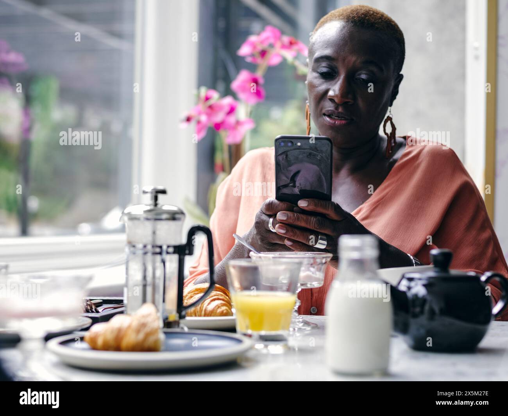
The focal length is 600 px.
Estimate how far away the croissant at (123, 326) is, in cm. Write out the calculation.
Edges: (84, 337), (163, 336)
Physical span ≈ 9.7 cm
Span in the image = √((163 - 84)² + (337 - 336)²) = 79 px
Distance from the camera = focal length × physical span / span in the image = 600 × 9.7 / 79 = 73.7 cm
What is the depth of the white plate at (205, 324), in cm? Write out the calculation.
Edges: (181, 324), (235, 322)
Physical span ≈ 8.9 cm
Span in the image = √((235 - 181)² + (324 - 322)²) = 54 px
Distance from the camera = focal length × physical span / span in the image = 600 × 8.9 / 54 = 98.9 cm
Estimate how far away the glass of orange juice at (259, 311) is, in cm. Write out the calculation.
Edges: (267, 260), (267, 352)
Physical span ≈ 13.2 cm
Span in the image = 352 - 260 = 92 px
Distance from the camera = focal length × physical span / span in the image = 600 × 13.2 / 92 = 86.1 cm
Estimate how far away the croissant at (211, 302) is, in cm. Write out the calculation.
Edges: (183, 300), (231, 300)
Physical span ≈ 8.6 cm
Span in the image = 231 - 183 = 48 px
Distance from the camera = focal length × physical span / span in the image = 600 × 8.6 / 48 = 107.5 cm
